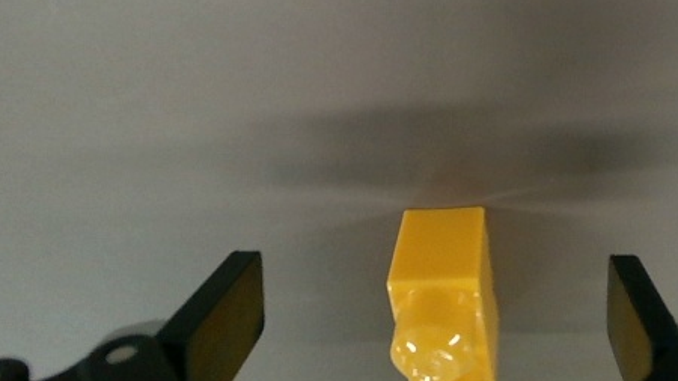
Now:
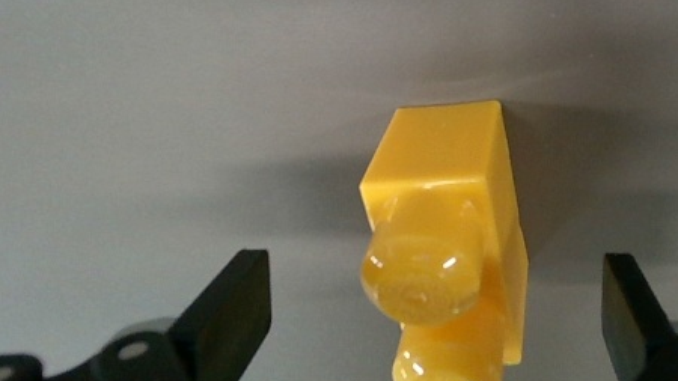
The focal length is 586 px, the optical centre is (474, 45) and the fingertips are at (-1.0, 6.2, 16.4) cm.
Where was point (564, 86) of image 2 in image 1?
[532, 197]
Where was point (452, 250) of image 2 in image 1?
[454, 333]
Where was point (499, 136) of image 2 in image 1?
[483, 235]
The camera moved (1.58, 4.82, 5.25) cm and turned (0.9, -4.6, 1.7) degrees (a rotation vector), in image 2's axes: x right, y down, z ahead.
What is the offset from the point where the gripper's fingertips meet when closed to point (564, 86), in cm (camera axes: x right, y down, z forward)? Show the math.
Match in image 1: (532, 197)
Lens distortion: small
Without the rotation = (532, 197) rotated by (-0.9, 4.6, -1.7) degrees = (585, 206)
Disparity in y = 206 − 86 = 120 px
Pixels from centre = 206 − 45 = 161 px
Depth = (focal length × move down − pixels from centre × move ahead) ÷ disparity = (586 × 4.82 − 161 × 5.25) ÷ 120 = (2824.52 − 845.25) ÷ 120 = 1979.27 ÷ 120 = 16.5 cm
Right of the camera = (x − centre x) × depth ÷ focal length = (564 − 474) × 16.5 ÷ 586 = 2.5 cm
Down from the camera = (y − centre y) × depth ÷ focal length = (86 − 45) × 16.5 ÷ 586 = 1.2 cm
Offset = (right, down, depth) − fingertips = (2.5, 1.2, 16.5) − (-1.0, 6.2, 16.4) = (3.5, -5.0, 0.1) cm
Would closing now pinch that exact spot? no
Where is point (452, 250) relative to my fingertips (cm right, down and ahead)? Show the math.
Match in image 1: (454, 333)
Lens distortion: small
Without the rotation = (454, 333) rotated by (-0.9, 4.6, -1.7) degrees = (510, 345)
Disparity in y = 345 − 250 = 95 px
Pixels from centre = 345 − 45 = 300 px
Depth = (focal length × move down − pixels from centre × move ahead) ÷ disparity = (586 × 4.82 − 300 × 5.25) ÷ 95 = (2824.52 − 1575) ÷ 95 = 1249.52 ÷ 95 = 13.2 cm
Right of the camera = (x − centre x) × depth ÷ focal length = (452 − 474) × 13.2 ÷ 586 = -0.5 cm
Down from the camera = (y − centre y) × depth ÷ focal length = (250 − 45) × 13.2 ÷ 586 = 4.6 cm
Offset = (right, down, depth) − fingertips = (-0.5, 4.6, 13.2) − (-1.0, 6.2, 16.4) = (0.5, -1.6, -3.2) cm
Would closing now pinch that exact spot? no
